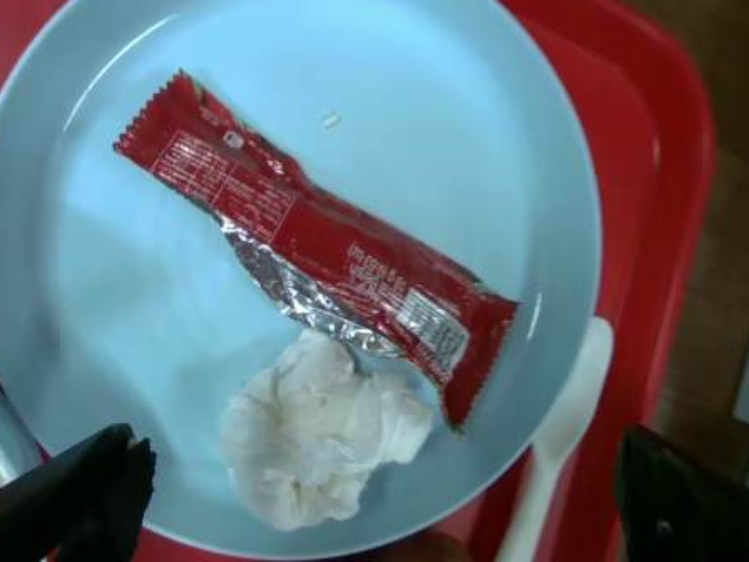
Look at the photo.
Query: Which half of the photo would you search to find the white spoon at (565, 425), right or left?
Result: right
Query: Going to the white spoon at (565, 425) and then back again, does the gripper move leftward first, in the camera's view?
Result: no
